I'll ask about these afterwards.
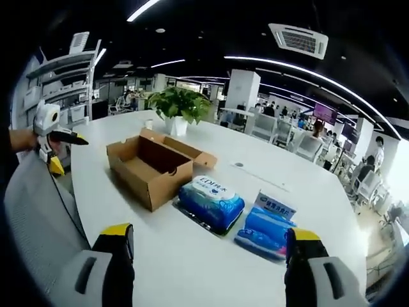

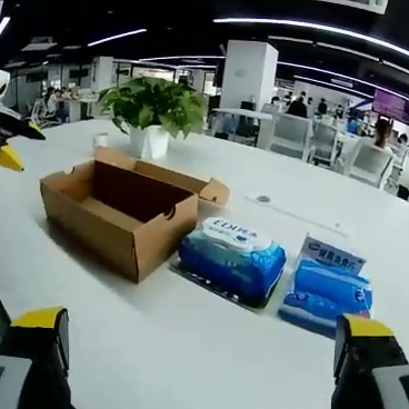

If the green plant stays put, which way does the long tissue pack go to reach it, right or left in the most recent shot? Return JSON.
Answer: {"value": "left"}
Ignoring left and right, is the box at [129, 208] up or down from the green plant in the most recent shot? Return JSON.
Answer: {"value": "down"}
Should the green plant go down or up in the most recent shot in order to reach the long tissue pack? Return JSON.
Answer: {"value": "down"}
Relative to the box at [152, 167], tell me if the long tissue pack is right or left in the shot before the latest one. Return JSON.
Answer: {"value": "right"}
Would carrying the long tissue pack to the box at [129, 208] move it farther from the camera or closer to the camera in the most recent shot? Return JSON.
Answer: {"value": "farther"}
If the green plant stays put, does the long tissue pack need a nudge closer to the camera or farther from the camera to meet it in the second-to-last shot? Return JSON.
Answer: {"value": "farther"}
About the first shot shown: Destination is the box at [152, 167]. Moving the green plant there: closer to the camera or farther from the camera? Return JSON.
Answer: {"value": "closer"}
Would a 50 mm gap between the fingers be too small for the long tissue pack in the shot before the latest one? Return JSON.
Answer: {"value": true}
